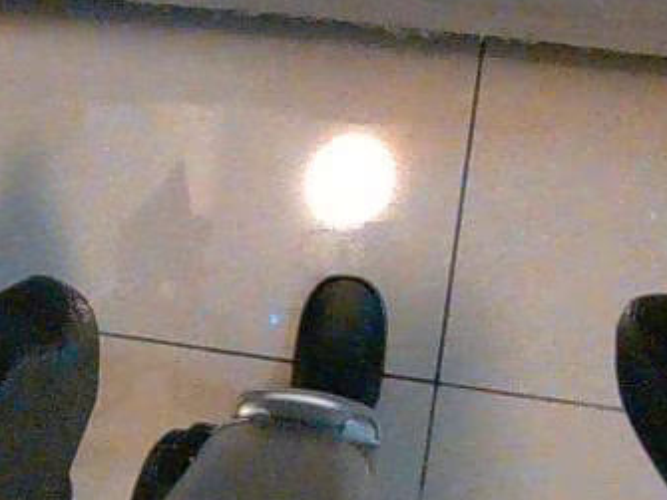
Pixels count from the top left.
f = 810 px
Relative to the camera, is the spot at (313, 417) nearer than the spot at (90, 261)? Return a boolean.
True

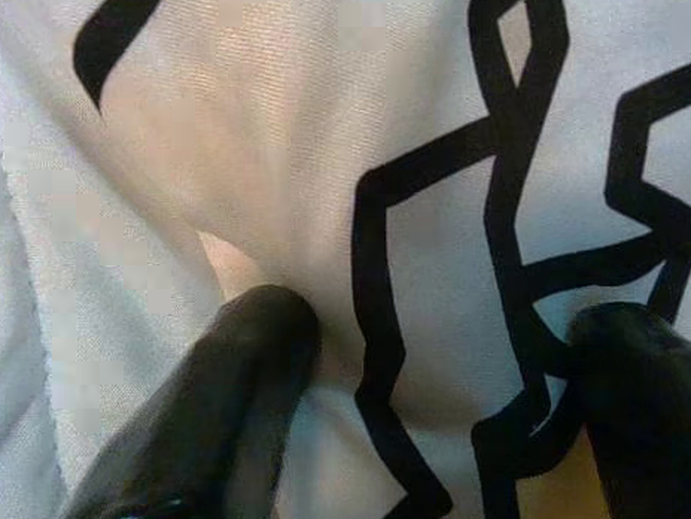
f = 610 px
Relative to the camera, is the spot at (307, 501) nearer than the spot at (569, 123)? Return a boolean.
False

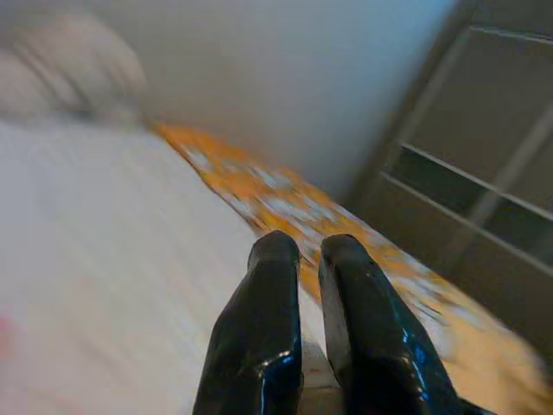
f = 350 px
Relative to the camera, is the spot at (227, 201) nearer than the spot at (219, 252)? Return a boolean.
False

